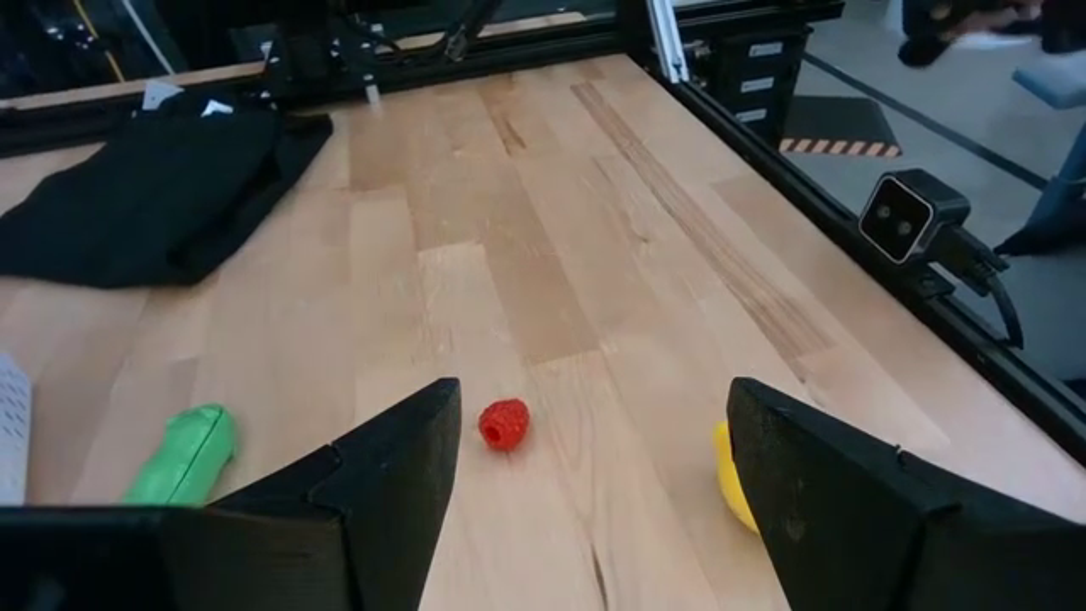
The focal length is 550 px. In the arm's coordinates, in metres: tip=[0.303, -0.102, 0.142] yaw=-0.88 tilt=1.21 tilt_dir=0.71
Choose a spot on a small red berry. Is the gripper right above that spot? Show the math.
Small red berry: pixel (504, 421)
Going straight down, the gripper lands: below the image
Gap right in the image: about -0.038 m
Gap up in the image: about 0.097 m
Image right, in the arm's axes = (cos(yaw), sin(yaw)) = (cos(-0.88), sin(-0.88)) = (0.637, -0.771)
Image up, in the arm's axes = (-sin(yaw), cos(yaw)) = (0.771, 0.637)
Move = gap right * image right + gap up * image up = -0.038 * (0.637, -0.771) + 0.097 * (0.771, 0.637) = (0.051, 0.091) m
New position = tip + move = (0.303, -0.102) + (0.051, 0.091) = (0.354, -0.011) m
Distance to move = sqrt(0.051^2 + 0.091^2) = 0.104 m
Lined up (within 0.02 m)? 0.104 >= 0.02, so no
